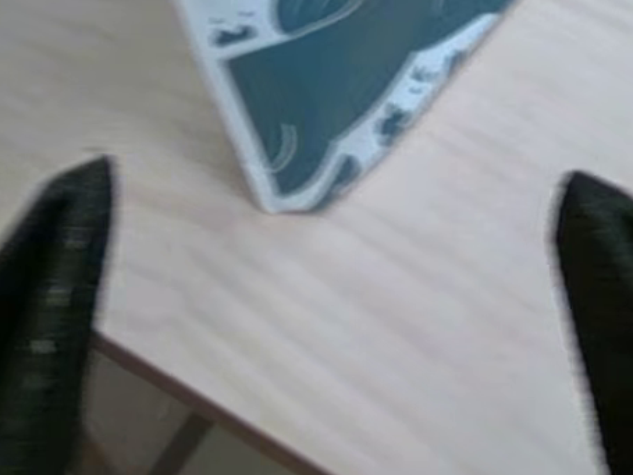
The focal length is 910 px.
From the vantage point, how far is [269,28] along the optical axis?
209 millimetres

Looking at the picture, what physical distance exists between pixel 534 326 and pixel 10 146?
0.16 metres

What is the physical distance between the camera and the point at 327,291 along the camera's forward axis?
0.24 meters

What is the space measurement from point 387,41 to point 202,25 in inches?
2.56

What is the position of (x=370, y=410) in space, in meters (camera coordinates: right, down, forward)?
(0.013, 0.043, 0.227)

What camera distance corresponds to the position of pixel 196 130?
269 mm

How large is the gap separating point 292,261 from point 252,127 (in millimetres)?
43

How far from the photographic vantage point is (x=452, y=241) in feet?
0.82

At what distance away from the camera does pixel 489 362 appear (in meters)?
0.23

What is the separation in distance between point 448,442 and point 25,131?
0.15 m

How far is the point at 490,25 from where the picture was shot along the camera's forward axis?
28.1 cm

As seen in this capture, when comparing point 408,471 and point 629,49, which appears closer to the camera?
point 408,471

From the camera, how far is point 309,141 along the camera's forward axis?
0.780 ft

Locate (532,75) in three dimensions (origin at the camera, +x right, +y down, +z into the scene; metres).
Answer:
(0.065, -0.049, 0.277)

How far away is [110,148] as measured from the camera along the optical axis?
26.7 centimetres

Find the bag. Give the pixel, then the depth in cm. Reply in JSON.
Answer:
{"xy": [330, 190], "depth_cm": 25.2}

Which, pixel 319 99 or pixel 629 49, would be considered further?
pixel 629 49

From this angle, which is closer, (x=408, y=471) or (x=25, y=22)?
(x=408, y=471)
